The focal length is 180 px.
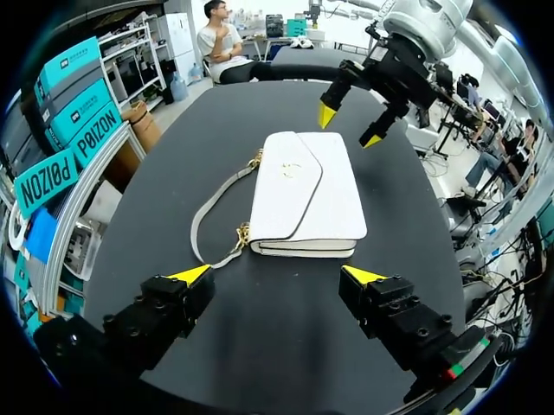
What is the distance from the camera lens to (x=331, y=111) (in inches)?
8.72

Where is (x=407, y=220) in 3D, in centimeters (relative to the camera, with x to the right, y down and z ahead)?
(22.3, 2.4, 25.5)

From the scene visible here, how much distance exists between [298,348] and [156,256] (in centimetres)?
24.7

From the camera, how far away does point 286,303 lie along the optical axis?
20.2 centimetres

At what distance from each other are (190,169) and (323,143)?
0.872ft

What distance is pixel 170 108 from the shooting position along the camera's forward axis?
107.15 inches

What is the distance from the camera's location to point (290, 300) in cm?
20.4

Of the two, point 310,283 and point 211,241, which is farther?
point 211,241

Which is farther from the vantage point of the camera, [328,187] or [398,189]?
[398,189]

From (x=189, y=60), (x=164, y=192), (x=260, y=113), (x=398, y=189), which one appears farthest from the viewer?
(x=189, y=60)

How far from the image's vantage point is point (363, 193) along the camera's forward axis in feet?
0.95

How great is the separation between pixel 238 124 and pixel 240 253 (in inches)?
13.51

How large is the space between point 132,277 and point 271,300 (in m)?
0.23

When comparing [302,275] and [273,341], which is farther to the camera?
[302,275]

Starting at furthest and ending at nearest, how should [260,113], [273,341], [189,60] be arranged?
[189,60] → [260,113] → [273,341]

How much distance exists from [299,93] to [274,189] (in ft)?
1.59

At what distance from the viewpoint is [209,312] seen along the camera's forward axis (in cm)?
19.6

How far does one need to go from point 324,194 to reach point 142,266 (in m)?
0.30

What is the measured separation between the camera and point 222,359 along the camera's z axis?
15.9cm

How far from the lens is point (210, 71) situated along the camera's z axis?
128.1 cm

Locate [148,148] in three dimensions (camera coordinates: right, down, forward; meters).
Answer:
(-0.771, -0.347, 0.866)

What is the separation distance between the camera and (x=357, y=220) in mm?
198

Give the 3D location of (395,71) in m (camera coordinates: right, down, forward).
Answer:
(0.144, -0.164, 0.141)
